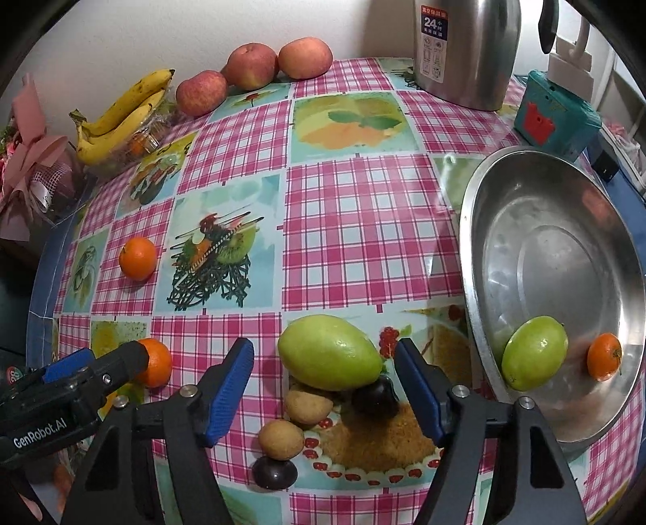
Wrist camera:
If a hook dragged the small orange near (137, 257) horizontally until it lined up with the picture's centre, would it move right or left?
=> Right.
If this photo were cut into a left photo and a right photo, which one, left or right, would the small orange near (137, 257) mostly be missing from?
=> Right.
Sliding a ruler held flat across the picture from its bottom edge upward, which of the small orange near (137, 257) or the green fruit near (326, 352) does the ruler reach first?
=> The green fruit.
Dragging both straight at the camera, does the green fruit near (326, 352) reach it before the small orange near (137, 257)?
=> Yes.
